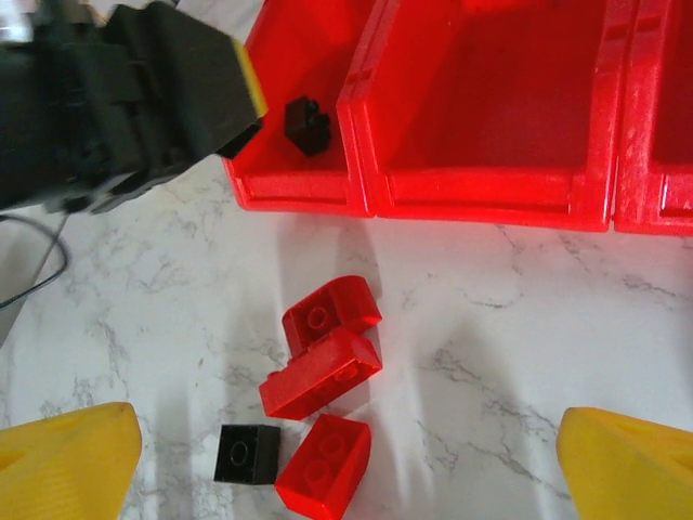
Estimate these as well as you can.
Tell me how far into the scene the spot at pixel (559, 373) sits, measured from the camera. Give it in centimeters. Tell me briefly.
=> About 19.5 cm.
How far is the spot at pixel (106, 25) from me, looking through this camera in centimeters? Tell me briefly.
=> 15.4 cm from the camera.
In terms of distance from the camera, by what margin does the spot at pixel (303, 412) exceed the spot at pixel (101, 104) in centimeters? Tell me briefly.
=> The gap is 11.2 cm.
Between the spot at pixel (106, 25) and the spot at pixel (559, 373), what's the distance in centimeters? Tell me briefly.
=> Roughly 23.5 cm in a straight line.
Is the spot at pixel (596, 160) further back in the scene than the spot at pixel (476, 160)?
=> nope
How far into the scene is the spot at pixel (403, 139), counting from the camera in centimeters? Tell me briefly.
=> Estimated at 24.9 cm.
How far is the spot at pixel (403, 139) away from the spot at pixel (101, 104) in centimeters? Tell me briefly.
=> Estimated: 16.0 cm.
